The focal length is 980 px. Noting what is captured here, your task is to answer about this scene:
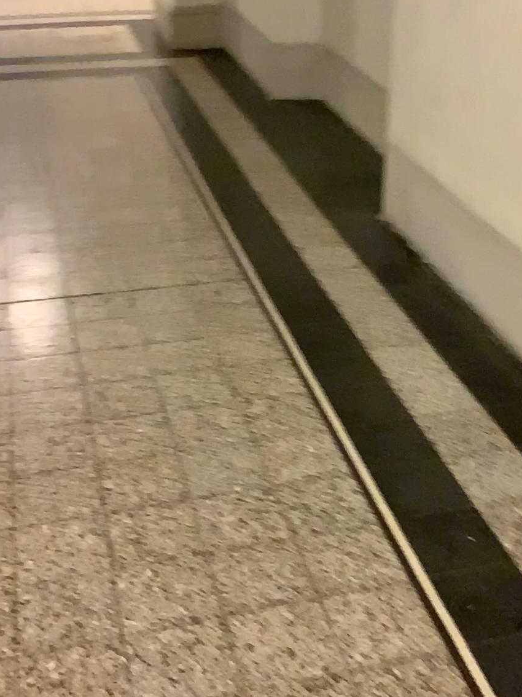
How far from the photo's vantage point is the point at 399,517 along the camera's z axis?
223cm

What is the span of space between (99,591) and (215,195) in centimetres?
238

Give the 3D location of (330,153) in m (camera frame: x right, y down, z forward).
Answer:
(0.32, -0.91, 4.61)

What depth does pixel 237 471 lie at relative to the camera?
2397mm

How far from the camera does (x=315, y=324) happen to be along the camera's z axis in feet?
10.1

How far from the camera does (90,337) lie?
9.89 ft

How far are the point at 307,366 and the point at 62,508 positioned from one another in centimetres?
89

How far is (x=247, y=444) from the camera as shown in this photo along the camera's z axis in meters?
2.51

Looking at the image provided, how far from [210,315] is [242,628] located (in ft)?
4.59

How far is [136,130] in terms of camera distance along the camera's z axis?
16.0ft

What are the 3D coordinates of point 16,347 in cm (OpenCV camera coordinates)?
(-73, 0, 296)

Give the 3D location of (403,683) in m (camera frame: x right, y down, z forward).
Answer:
(0.27, 0.62, 1.79)

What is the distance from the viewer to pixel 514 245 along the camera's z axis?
2.92 metres

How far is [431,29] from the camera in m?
3.34

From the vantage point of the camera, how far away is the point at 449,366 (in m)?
2.83
